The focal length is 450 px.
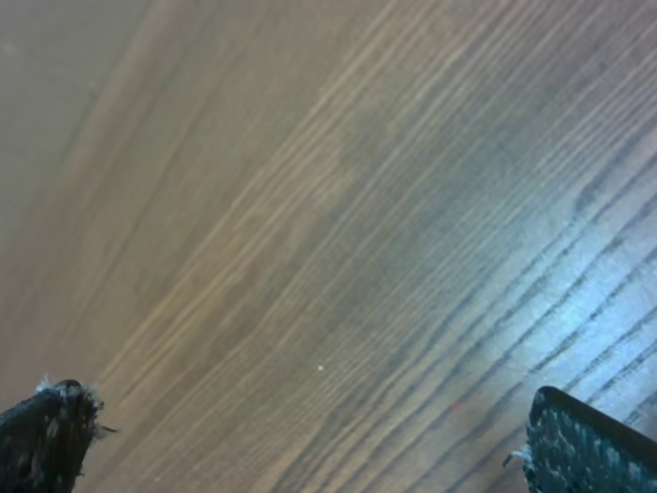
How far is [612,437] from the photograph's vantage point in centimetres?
7.3

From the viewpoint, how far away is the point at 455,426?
0.591 ft

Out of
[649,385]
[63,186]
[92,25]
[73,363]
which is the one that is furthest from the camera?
[63,186]

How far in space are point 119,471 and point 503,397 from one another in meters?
0.29

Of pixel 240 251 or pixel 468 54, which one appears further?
pixel 240 251

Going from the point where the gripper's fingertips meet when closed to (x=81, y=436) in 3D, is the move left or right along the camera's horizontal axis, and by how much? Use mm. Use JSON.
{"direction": "left", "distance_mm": 47}

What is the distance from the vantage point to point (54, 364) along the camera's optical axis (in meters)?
0.45

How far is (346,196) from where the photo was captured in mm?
248

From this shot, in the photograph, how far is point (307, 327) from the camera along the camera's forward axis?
243 mm

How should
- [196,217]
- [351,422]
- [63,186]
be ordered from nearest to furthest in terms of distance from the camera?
[351,422] → [196,217] → [63,186]

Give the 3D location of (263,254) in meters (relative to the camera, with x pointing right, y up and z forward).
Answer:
(-0.041, -0.005, 0.282)

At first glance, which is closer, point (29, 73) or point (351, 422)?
point (351, 422)

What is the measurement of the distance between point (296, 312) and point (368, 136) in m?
0.11

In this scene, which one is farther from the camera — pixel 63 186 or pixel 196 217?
pixel 63 186

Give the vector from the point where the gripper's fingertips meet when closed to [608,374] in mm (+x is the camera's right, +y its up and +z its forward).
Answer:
(98, -9, 58)

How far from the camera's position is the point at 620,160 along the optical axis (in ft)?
0.55

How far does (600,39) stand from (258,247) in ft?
0.68

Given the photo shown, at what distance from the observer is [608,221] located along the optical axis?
164 mm

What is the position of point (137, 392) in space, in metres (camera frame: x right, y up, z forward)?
(-0.146, -0.112, 0.334)

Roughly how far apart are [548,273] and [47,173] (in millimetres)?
670

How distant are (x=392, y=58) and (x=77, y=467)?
0.24m

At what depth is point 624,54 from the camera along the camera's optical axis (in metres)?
0.17

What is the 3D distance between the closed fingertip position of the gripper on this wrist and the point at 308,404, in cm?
14.2

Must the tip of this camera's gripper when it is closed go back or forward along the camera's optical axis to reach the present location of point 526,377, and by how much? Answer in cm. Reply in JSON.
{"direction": "forward", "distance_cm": 7.3}

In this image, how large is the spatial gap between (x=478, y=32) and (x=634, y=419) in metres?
0.18

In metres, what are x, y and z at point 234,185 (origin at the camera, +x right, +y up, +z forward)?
(-0.068, 0.044, 0.321)

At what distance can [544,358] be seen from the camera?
16.6cm
